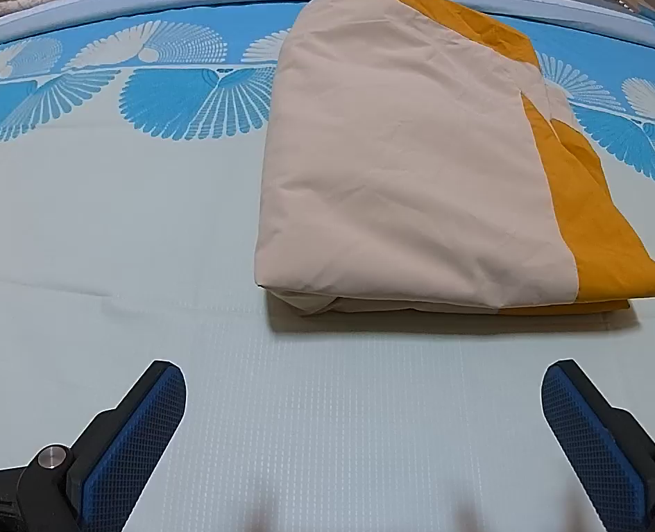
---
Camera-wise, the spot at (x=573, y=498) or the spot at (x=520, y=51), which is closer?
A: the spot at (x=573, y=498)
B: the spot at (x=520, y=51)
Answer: A
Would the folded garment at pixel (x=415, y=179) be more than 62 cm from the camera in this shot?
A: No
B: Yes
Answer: A
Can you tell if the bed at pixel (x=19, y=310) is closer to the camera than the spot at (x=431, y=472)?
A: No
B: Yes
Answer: A
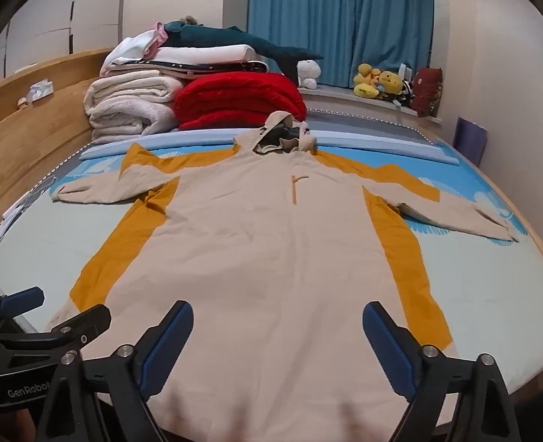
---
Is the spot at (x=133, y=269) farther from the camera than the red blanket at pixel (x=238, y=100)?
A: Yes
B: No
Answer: B
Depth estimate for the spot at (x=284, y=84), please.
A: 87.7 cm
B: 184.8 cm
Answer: A
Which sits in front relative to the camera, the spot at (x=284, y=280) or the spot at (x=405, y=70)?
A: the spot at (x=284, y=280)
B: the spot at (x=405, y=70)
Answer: A
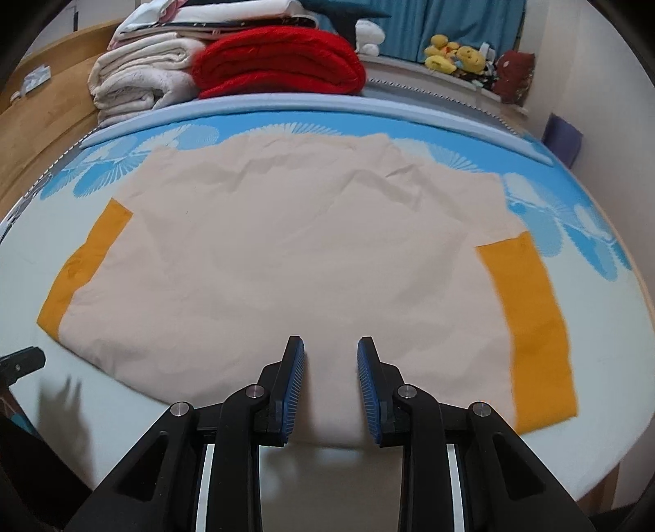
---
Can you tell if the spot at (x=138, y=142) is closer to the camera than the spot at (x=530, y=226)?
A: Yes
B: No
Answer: B
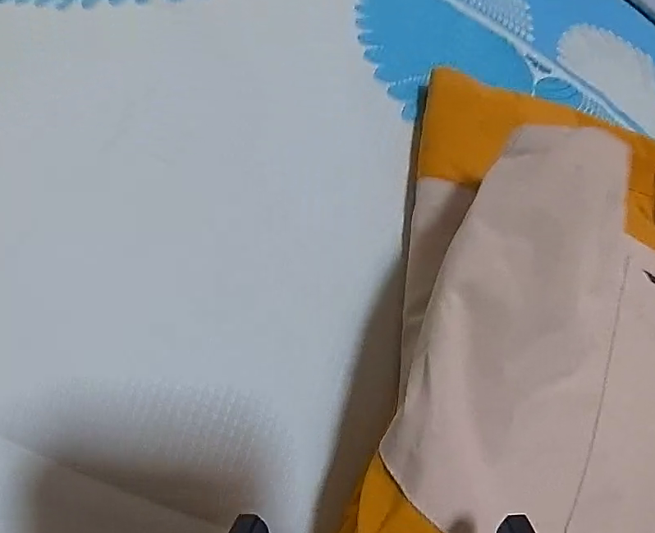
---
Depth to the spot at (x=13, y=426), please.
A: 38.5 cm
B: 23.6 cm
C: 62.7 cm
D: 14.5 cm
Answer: D
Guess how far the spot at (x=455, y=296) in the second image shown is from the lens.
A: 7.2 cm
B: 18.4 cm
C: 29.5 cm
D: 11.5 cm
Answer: C
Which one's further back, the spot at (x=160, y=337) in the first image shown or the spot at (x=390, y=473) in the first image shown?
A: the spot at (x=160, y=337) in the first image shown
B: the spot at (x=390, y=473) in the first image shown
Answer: A
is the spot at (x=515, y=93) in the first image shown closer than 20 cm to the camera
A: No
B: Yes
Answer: A
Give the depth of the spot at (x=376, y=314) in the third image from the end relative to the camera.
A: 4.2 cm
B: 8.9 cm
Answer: B
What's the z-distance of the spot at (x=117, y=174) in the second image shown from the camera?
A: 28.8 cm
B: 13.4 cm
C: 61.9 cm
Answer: C
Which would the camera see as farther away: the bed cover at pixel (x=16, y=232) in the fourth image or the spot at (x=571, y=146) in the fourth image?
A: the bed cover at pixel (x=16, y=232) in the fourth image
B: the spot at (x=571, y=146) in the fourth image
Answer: B
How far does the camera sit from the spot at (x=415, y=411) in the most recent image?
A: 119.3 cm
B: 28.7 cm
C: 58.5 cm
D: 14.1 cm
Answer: D
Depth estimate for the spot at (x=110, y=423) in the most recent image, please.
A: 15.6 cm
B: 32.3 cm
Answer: A
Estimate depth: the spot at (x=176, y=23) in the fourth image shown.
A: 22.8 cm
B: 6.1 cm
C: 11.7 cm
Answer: A
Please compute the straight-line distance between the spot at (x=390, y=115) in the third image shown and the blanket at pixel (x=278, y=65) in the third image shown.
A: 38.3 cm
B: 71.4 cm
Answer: A
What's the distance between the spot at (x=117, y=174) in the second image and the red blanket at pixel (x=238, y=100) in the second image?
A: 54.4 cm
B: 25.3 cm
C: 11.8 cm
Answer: A
